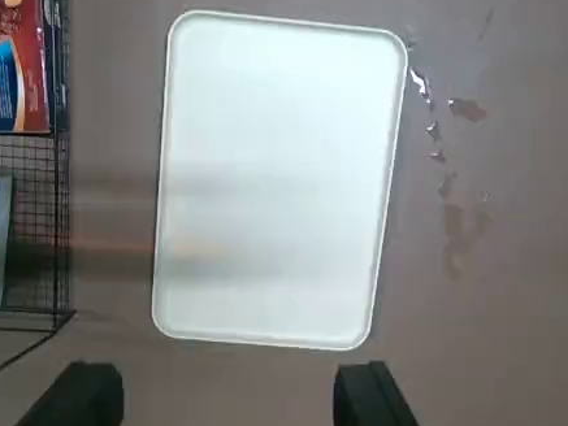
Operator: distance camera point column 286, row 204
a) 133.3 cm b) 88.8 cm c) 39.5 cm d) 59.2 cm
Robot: d
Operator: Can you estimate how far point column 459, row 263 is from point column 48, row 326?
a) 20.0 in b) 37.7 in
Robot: a
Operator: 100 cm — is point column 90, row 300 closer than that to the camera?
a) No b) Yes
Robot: b
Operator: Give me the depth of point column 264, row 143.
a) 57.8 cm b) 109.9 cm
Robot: a
